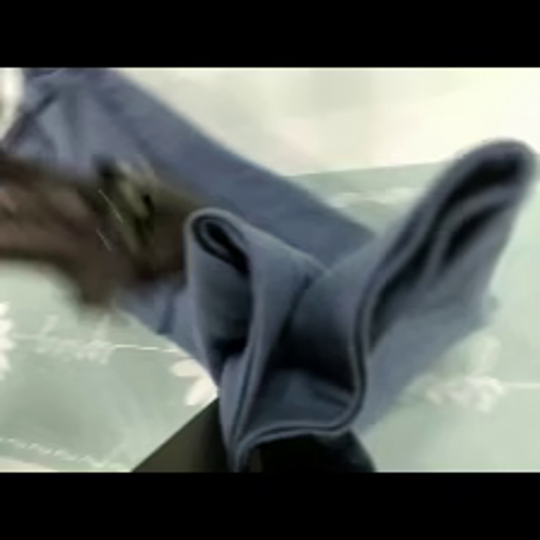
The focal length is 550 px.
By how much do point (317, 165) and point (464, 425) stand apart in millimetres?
203

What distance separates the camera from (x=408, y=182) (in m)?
0.369

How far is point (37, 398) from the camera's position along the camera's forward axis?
1.695 ft

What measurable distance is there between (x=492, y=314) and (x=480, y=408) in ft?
0.195

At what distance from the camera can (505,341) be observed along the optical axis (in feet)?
1.120

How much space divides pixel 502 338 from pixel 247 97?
25.1 centimetres

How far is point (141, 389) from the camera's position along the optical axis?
0.461m

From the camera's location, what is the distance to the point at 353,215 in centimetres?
39.0

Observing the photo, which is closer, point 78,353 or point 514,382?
point 514,382

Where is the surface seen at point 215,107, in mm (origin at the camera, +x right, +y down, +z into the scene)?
(-15, -153, 438)

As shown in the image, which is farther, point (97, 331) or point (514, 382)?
point (97, 331)

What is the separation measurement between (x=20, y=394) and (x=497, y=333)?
417 millimetres

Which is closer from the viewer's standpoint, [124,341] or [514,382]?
[514,382]

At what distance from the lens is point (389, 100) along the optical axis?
371 mm

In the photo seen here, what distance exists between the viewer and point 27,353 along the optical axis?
0.526 meters

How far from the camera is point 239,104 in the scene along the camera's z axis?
428mm

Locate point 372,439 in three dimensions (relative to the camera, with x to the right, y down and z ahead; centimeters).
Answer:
(9.6, 9.7, 38.4)

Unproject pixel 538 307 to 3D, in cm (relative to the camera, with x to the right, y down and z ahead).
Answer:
(18.2, 0.4, 33.2)

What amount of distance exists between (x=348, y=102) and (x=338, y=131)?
2.0 cm

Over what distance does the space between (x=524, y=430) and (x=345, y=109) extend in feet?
0.783

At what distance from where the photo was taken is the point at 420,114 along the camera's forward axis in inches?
14.25
